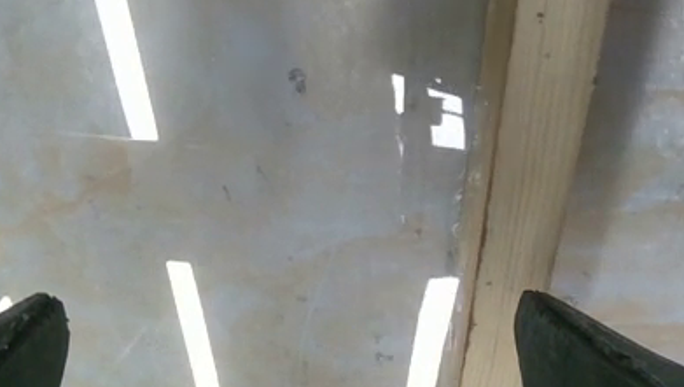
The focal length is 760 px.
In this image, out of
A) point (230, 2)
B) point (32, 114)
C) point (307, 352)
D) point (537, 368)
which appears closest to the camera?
point (537, 368)

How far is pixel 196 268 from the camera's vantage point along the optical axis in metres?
0.202

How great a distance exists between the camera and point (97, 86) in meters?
0.175

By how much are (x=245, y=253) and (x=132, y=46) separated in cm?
6.0

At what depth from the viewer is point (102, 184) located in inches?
7.52

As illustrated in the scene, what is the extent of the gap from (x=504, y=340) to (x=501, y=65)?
0.061 metres

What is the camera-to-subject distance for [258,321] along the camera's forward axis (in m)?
0.208

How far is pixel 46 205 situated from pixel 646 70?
0.149m

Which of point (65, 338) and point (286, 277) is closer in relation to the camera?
point (65, 338)

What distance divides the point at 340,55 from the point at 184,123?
0.042 metres

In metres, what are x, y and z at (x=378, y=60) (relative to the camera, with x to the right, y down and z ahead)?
(0.007, -0.028, 0.158)

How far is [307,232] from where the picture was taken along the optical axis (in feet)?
0.614

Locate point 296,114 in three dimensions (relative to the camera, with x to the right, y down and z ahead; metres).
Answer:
(-0.010, -0.017, 0.169)

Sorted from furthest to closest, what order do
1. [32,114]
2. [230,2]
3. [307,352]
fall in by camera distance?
1. [307,352]
2. [32,114]
3. [230,2]

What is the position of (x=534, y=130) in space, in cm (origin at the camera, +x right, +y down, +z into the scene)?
(3.6, -1.2, 14.2)

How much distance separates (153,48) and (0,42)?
3.8 cm

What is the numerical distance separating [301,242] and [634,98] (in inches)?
3.29

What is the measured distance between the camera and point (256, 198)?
185 mm

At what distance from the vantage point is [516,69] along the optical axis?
0.137 meters

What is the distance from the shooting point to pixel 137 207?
0.635 ft

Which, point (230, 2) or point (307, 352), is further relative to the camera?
point (307, 352)

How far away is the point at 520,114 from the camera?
0.463 ft
